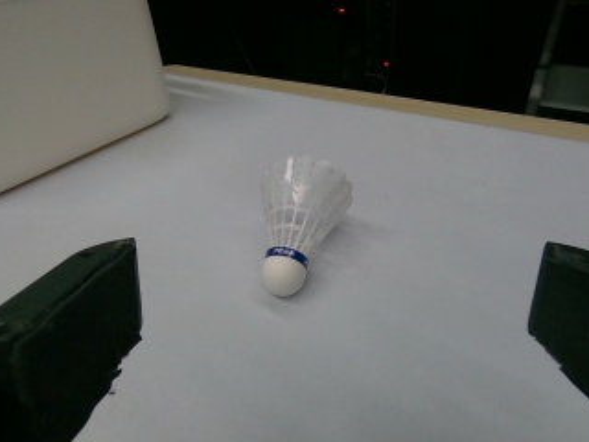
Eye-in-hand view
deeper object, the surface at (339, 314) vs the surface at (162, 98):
the surface at (162, 98)
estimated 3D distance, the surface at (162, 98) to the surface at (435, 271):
35.7 centimetres
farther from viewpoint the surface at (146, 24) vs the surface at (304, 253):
the surface at (146, 24)
